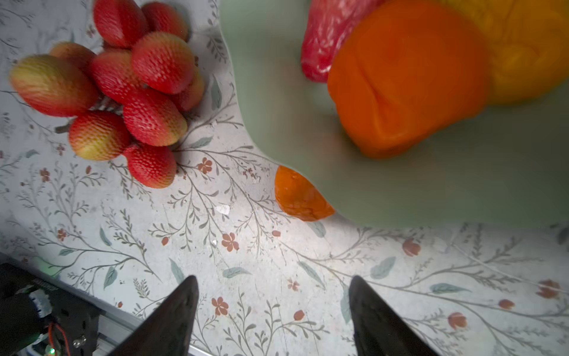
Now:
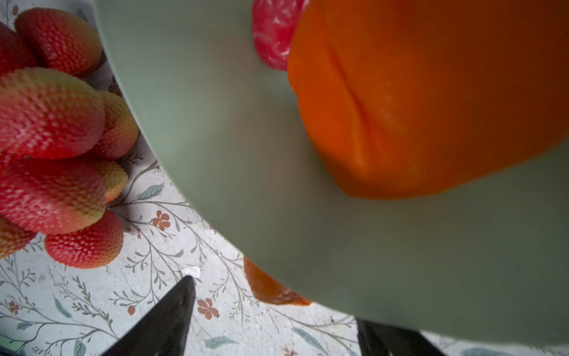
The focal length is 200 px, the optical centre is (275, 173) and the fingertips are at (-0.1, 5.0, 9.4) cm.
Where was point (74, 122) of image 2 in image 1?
[181, 68]
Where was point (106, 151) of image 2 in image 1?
[181, 101]
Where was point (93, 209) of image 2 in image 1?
[176, 131]
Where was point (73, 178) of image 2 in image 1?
[170, 106]
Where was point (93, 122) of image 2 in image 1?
[189, 72]
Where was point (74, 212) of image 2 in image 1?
[167, 127]
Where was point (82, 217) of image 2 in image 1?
[170, 133]
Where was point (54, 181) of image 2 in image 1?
[161, 104]
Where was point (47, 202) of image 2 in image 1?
[155, 115]
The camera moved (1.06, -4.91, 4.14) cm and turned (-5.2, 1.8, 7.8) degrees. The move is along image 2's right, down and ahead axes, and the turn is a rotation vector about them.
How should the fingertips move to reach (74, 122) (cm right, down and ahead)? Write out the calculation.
Match in image 1: (181, 68)
Lens distortion: small
Without the rotation = (181, 68) rotated by (5.2, -1.8, -7.8) degrees = (152, 57)
Shift in x = 152 - 74 = 78 px
Pixels from centre = 152 - 275 = -123 px
Depth = (focal length * move right - pixels from centre * move ahead) / shift = (200 * 1.06 - (-123) * 4.14) / 78 = (212 - (-509.22)) / 78 = 721.22 / 78 = 9.2 cm
Right of the camera ~ -9.3 cm
Down from the camera ~ -2.2 cm
From the fingertips = (right, down, depth) - fingertips = (-9.3, -2.2, 9.2) - (-0.1, 5.0, 9.4) = (-9.2, -7.2, -0.2) cm
Between the fingers? no
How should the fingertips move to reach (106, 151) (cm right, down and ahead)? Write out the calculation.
Match in image 1: (181, 101)
Lens distortion: small, but non-square pixels can throw off triangulation
Depth by eye ~ 12.4 cm
Right of the camera = (x - centre x) * depth / focal length = (106 - 275) * 12.4 / 200 = -10.5 cm
Down from the camera = (y - centre y) * depth / focal length = (151 - 173) * 12.4 / 200 = -1.4 cm
From the fingertips = (right, down, depth) - fingertips = (-10.5, -1.4, 12.4) - (-0.1, 5.0, 9.4) = (-10.4, -6.4, 3.0) cm
Between the fingers? no
